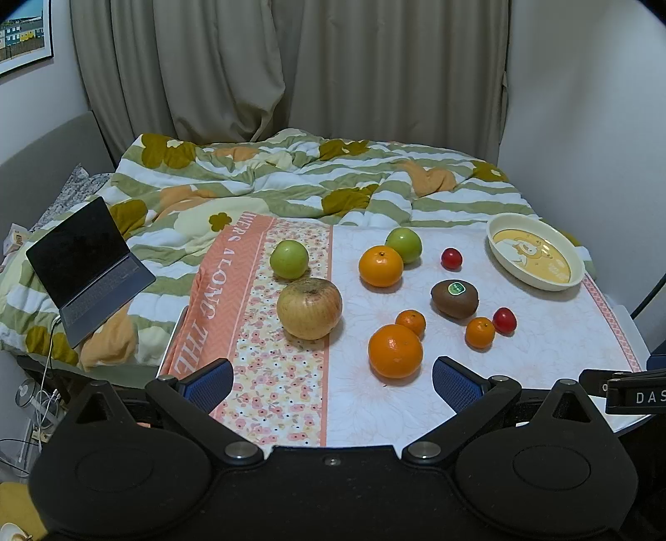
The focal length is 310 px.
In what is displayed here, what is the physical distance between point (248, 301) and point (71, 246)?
68.2cm

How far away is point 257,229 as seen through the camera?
1.751 ft

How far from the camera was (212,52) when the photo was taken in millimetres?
1010

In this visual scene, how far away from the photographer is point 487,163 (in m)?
1.216

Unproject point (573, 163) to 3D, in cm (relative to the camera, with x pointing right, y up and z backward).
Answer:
(88.4, 47.2, -83.1)

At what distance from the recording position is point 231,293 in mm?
412

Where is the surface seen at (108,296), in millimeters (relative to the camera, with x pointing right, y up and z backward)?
(-602, -14, -671)

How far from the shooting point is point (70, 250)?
63.8cm

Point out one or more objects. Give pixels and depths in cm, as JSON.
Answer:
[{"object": "open laptop", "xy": [88, 266], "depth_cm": 68.9}]

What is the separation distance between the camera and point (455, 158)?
1235 millimetres

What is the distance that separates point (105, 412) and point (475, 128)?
1792 millimetres

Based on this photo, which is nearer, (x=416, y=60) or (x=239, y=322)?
(x=239, y=322)

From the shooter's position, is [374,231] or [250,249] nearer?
[250,249]

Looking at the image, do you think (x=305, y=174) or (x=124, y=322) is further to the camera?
(x=305, y=174)

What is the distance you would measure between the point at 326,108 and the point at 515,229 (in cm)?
122.3

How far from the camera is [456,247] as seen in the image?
49.2 cm

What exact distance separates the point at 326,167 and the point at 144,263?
716 millimetres

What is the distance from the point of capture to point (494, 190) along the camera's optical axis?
1.020 metres
